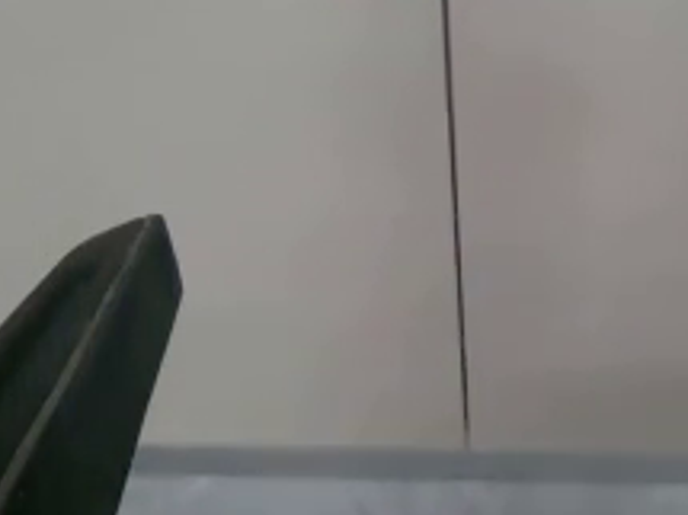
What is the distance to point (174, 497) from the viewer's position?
0.957m

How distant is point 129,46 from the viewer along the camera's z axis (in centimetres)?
60.4

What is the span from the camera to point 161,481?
0.971m

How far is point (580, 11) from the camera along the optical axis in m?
0.547

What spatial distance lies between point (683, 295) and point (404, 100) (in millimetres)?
240

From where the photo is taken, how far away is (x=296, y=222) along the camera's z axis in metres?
0.677

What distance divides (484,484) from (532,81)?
45.5cm

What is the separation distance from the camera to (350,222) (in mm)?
671

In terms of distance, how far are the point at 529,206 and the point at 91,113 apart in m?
0.271

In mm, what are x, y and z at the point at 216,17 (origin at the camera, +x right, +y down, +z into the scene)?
(-68, -131, 583)

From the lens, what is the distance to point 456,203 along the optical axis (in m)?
0.650

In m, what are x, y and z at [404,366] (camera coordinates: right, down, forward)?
(0.047, 0.080, 0.762)

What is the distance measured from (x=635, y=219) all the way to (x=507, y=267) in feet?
0.304

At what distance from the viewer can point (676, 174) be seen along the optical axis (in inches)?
24.05

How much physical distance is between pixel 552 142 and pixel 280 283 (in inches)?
8.57

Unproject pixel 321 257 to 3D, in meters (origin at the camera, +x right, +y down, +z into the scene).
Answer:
(-0.013, 0.000, 0.697)

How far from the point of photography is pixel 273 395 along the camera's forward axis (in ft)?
2.632

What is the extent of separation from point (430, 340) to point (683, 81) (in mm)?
268
